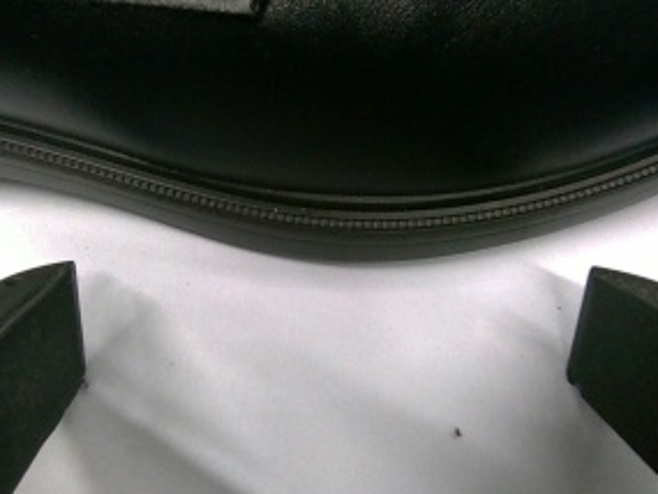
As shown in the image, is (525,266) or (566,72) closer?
(566,72)

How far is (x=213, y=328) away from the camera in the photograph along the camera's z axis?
11.0 centimetres

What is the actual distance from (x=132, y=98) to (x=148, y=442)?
7.0 cm

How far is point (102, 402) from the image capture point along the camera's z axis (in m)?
0.10

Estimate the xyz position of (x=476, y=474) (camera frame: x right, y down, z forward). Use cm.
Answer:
(2.9, 4.6, 10.5)

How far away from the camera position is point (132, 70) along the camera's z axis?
0.07 meters

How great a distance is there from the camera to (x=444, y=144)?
8.8 cm

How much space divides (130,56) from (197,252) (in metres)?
0.05

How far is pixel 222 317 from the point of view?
4.38 inches

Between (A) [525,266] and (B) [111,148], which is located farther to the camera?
(A) [525,266]

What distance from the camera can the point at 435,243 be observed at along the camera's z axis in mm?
100

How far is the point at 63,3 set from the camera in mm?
65

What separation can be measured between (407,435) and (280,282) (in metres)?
0.04

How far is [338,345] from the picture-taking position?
11.2cm

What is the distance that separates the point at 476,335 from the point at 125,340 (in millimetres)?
78

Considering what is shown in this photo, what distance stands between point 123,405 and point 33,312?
4.3 centimetres

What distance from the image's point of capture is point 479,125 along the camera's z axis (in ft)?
0.28

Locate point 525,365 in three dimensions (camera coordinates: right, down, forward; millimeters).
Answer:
(42, 26, 113)

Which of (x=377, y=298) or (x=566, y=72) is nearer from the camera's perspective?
(x=566, y=72)

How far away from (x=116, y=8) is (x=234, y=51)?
17 mm

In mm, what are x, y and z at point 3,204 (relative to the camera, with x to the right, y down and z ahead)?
(-81, -11, 116)
